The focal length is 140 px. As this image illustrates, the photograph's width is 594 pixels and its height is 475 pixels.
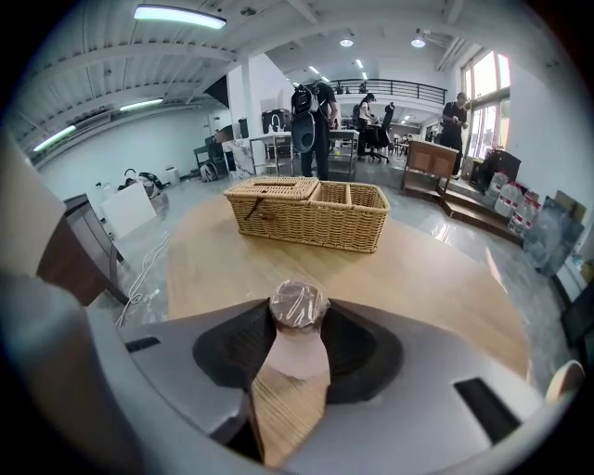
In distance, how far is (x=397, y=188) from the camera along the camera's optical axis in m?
1.98

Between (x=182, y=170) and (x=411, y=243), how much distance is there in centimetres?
668.1

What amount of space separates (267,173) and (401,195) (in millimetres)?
2692

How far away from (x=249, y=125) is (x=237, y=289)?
362.4cm

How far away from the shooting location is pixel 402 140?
3.76 meters

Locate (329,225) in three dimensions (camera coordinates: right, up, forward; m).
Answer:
(0.056, 0.013, 0.245)

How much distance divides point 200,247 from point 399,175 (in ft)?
8.73

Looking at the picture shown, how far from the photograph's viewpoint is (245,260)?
0.870 feet

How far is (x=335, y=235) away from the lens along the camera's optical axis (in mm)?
254

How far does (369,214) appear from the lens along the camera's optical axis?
0.21 metres

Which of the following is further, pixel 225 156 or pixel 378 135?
pixel 225 156

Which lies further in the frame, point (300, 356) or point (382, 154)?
point (382, 154)

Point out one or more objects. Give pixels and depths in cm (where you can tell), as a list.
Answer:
- wicker basket (310, 213): 24.1 cm
- small container (299, 304)
- oval wooden table (427, 269): 21.6 cm

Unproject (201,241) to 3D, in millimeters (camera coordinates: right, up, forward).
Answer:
(-245, -22, 316)

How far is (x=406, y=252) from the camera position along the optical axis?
0.26 metres

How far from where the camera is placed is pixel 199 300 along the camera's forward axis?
19.4 centimetres

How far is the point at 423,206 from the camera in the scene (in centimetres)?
150.1
